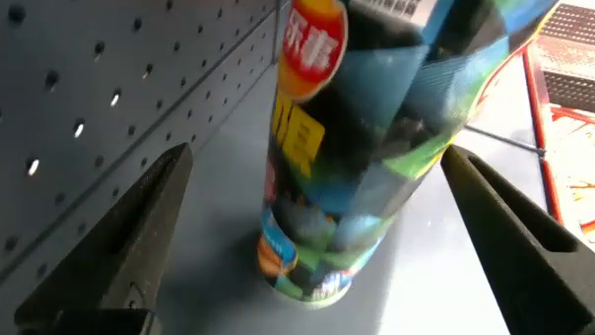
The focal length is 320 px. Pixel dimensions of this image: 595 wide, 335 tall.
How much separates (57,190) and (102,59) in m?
0.062

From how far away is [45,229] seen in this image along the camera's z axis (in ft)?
0.465

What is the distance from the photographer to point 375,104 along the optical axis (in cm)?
8.4

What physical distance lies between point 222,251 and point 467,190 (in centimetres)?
14.6

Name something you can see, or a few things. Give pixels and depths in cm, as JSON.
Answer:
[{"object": "standing chip can", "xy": [356, 139], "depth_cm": 9.2}]

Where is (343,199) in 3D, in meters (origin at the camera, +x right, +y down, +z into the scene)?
(0.016, 0.011, 0.110)

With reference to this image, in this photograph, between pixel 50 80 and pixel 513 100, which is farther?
pixel 513 100

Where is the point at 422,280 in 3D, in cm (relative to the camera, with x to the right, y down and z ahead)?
(8.1, 7.4, 20.9)

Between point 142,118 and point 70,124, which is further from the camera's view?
point 142,118

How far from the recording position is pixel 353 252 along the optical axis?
13.9 centimetres

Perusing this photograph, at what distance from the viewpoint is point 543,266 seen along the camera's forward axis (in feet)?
0.247

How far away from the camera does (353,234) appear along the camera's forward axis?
0.411 feet

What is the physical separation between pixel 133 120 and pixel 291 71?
0.385 ft

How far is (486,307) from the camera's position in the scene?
20.6 cm

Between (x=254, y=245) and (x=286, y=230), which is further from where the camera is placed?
(x=254, y=245)

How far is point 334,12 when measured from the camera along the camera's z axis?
0.077 metres

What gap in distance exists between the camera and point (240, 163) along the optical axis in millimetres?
253

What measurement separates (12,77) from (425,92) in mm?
134
